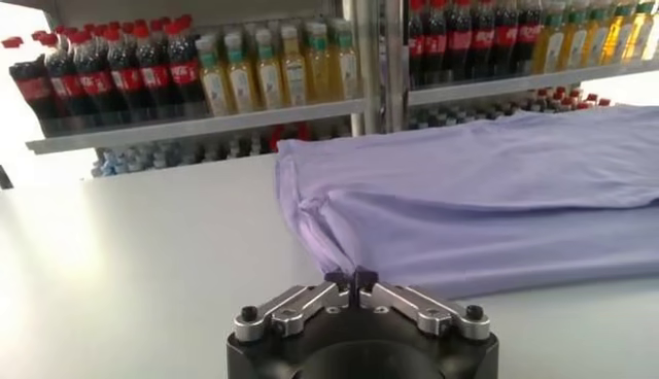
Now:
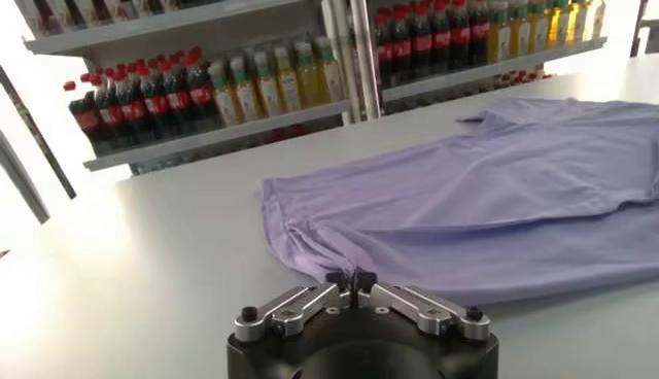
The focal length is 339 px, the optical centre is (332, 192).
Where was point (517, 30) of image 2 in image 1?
[571, 38]
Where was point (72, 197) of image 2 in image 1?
[6, 188]
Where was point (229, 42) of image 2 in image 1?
[226, 15]
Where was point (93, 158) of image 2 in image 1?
[40, 138]
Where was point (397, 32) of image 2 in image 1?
[433, 23]
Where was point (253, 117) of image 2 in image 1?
[248, 109]
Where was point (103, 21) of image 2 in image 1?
out of view
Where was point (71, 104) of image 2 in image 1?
[13, 67]
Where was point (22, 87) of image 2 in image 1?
out of view
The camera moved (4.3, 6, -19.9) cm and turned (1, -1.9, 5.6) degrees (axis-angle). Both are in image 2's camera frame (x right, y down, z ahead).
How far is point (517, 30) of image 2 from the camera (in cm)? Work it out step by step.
Same point in image 1: (571, 38)
Lens distortion: small
Corrected for the turn = (571, 38) rotated by (-1, 1.9, -5.6) degrees = (570, 18)
Parallax in x = 570 - 517 = 53 px
Pixels from centre = 570 - 332 = 238 px
Depth = (focal length · move right - pixels from centre · move ahead) / parallax = (339 · 4.3 - 238 · (-19.9)) / 53 = (1457.7 - (-4736.2)) / 53 = 6193.9 / 53 = 116.9 cm
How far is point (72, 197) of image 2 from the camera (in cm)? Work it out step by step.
Same point in image 1: (6, 188)
Lens distortion: small
Corrected for the turn = (6, 188) rotated by (-1, 1.9, -5.6) degrees = (28, 224)
Parallax in x = 28 - 72 = -44 px
Pixels from centre = 28 - 332 = -304 px
Depth = (focal length · move right - pixels from centre · move ahead) / parallax = (339 · 4.3 - (-304) · (-19.9)) / (-44) = (1457.7 - 6049.6) / (-44) = -4591.9 / (-44) = 104.4 cm
